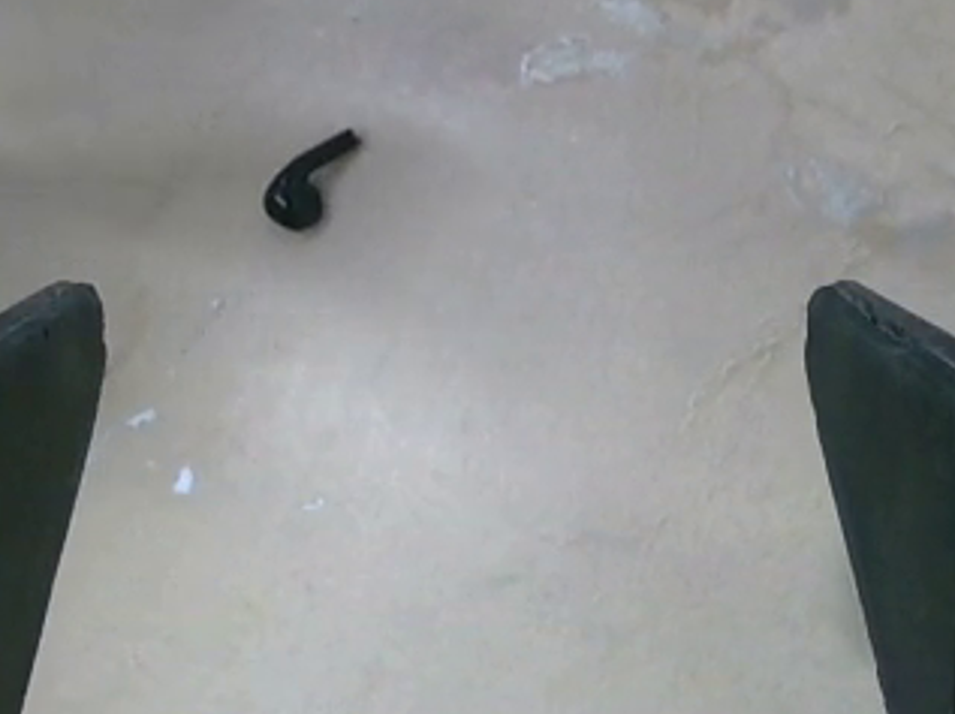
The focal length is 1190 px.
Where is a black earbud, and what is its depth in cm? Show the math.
Location: (293, 200)
Opposite edges: (284, 224), (328, 138)
Size in pixels = sqrt((328 - 284)^2 + (224 - 138)^2) = 97 px
Physical size: about 2.6 cm
Depth = focal length * physical size / size in pixels = 1190 * 2.6 / 97 = 31.9 cm
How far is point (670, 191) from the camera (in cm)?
30.7
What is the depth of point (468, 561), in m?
0.291
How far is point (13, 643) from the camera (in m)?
0.121
